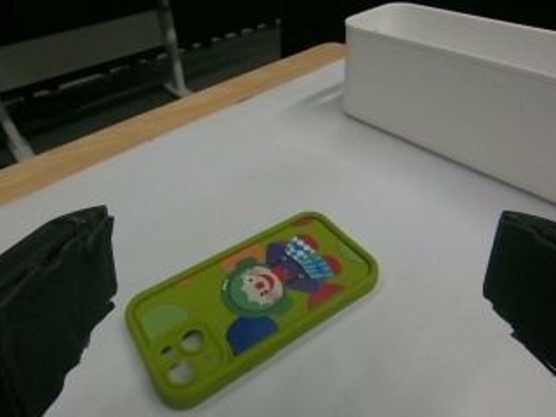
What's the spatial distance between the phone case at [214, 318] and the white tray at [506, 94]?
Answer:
The actual distance between the phone case at [214, 318] and the white tray at [506, 94] is close to 0.260 m.
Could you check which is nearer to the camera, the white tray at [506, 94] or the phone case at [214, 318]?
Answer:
Looking at the white tray at [506, 94] and the phone case at [214, 318], the camera sits closer to the phone case.
